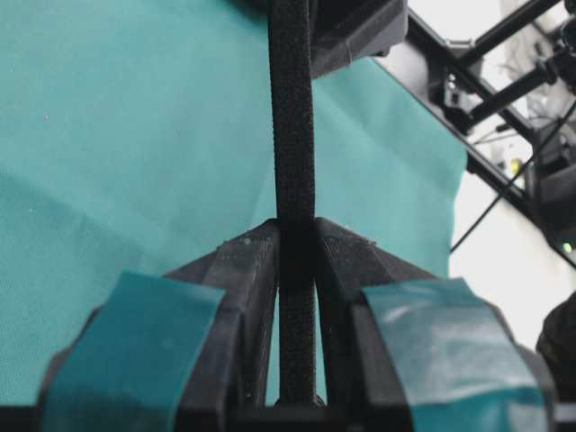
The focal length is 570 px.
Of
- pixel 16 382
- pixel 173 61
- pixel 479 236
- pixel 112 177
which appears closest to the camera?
pixel 16 382

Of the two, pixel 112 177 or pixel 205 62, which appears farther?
pixel 205 62

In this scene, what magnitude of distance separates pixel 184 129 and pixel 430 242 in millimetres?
279

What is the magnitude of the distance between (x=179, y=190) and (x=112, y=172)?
49 millimetres

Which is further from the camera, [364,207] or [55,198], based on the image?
[364,207]

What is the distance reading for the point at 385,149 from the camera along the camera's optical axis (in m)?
0.60

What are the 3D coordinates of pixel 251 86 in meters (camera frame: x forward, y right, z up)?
(0.509, -0.024, 0.112)

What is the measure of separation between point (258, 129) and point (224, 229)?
11.8 centimetres

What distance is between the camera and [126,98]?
1.341 ft

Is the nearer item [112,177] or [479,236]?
[112,177]

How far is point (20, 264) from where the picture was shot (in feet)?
1.00

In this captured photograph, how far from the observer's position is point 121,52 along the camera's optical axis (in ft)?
1.41

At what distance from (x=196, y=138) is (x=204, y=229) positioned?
0.08 metres

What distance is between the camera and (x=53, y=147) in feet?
1.16

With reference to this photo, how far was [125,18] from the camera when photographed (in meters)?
0.45

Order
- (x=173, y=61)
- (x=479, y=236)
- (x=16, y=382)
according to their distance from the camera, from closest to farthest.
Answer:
(x=16, y=382)
(x=173, y=61)
(x=479, y=236)

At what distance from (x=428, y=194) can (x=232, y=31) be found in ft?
0.87

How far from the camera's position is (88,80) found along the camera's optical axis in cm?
39.5

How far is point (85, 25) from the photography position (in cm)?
41.8

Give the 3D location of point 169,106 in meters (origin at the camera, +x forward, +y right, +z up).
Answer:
(0.433, -0.082, 0.080)

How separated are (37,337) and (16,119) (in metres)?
0.14

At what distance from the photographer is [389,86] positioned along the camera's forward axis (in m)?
0.67

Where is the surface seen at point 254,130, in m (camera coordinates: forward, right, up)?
(0.484, -0.020, 0.070)
